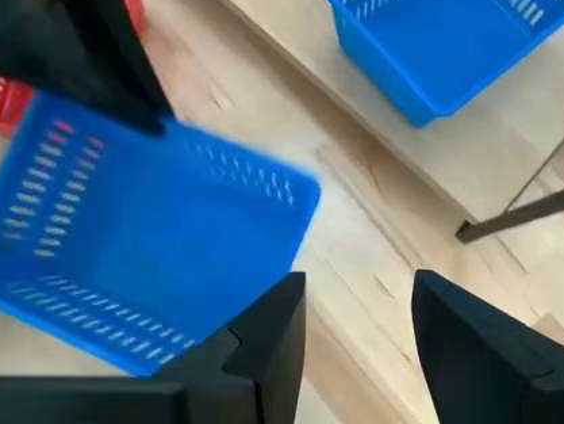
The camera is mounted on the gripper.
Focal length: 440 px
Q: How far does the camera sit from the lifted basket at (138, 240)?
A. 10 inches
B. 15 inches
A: A. 10 inches
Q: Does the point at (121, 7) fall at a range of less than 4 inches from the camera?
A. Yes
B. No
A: B. No
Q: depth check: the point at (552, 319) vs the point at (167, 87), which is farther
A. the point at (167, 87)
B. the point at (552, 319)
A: A. the point at (167, 87)
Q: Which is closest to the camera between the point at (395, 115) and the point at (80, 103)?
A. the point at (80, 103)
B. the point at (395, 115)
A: A. the point at (80, 103)
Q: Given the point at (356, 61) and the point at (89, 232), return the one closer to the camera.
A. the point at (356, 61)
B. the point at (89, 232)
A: B. the point at (89, 232)
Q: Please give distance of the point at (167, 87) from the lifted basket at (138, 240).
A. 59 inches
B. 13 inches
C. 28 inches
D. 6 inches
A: D. 6 inches
